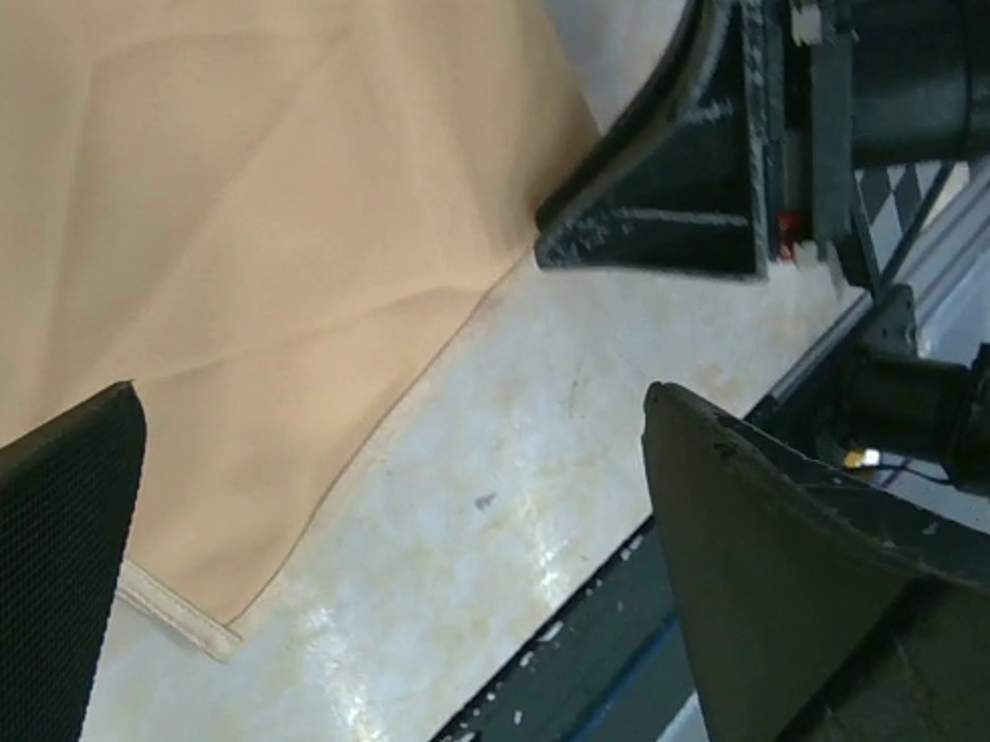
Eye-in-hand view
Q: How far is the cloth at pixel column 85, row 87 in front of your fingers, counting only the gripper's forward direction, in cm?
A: Roughly 11.0 cm
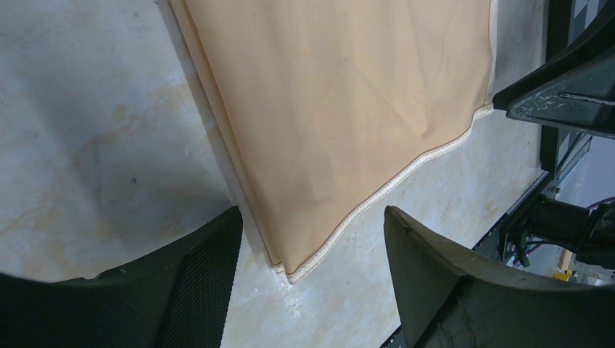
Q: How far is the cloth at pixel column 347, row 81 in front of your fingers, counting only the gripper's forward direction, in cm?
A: Roughly 6.9 cm
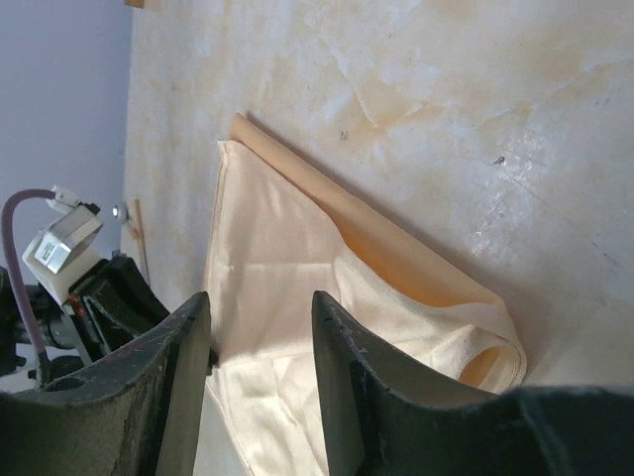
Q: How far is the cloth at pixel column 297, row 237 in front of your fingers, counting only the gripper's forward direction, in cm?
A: Roughly 8.6 cm
